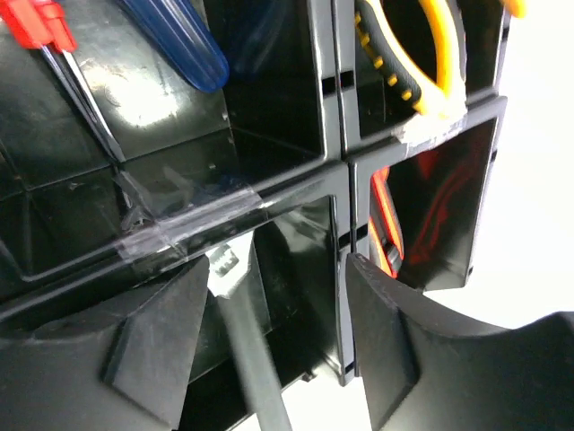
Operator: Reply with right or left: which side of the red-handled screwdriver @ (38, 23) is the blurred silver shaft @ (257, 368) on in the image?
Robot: right
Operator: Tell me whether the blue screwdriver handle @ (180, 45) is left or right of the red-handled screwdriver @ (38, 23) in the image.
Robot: right
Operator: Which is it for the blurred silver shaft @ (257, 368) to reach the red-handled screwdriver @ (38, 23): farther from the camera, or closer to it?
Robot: closer
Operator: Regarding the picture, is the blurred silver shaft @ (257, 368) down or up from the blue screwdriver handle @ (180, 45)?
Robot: down
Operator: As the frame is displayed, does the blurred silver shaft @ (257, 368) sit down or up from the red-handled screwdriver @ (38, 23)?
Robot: down
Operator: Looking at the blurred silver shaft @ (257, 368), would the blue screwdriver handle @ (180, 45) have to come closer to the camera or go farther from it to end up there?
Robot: farther
